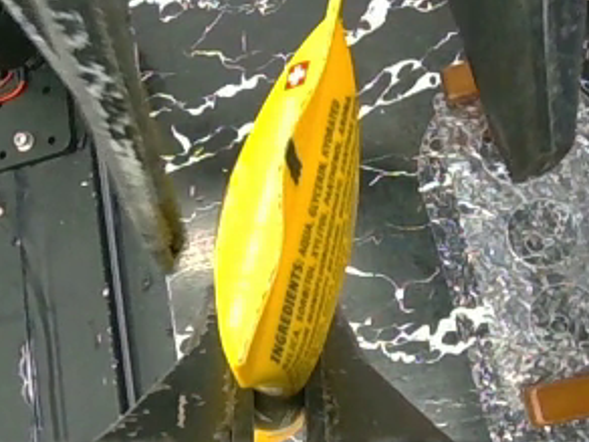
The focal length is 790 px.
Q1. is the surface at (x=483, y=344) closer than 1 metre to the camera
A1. yes

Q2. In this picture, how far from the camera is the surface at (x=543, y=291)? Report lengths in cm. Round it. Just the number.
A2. 40

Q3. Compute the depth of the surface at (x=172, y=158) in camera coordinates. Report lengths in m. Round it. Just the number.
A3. 0.54

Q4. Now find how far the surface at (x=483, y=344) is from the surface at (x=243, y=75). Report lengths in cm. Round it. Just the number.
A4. 24

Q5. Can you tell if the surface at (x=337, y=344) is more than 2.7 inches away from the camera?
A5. yes

